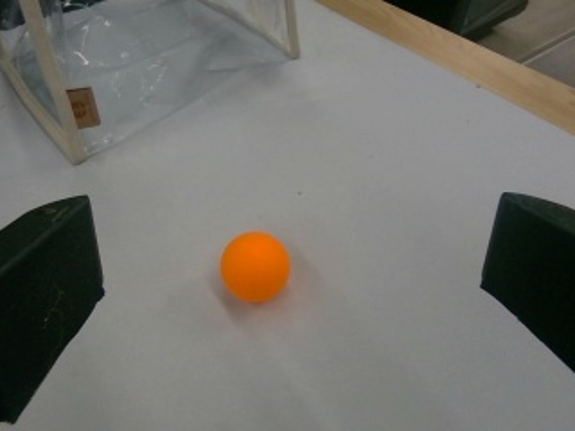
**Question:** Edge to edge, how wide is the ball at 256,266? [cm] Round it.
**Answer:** I'd say 4 cm.

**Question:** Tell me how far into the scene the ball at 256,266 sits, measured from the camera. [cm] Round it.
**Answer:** 21 cm or so.

